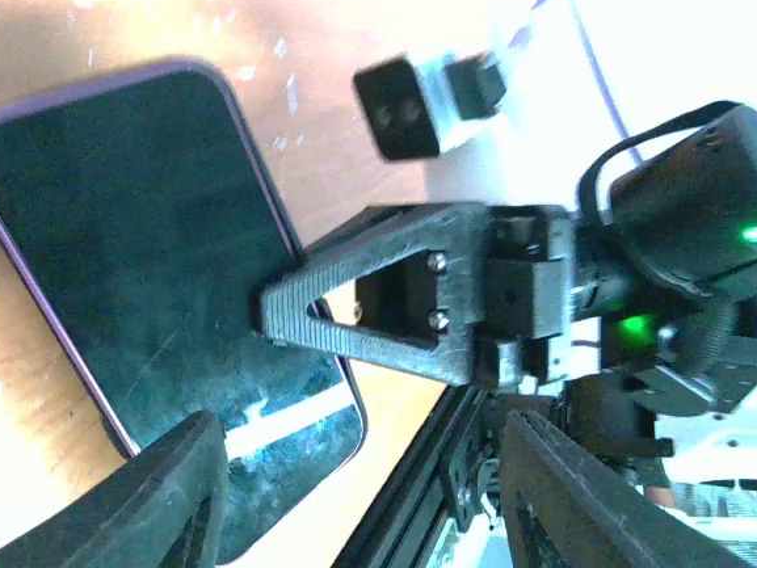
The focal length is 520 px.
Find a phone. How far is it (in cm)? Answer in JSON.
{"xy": [126, 194], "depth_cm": 13.9}
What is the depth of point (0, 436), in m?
0.145
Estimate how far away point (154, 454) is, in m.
0.073
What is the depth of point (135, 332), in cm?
14.1
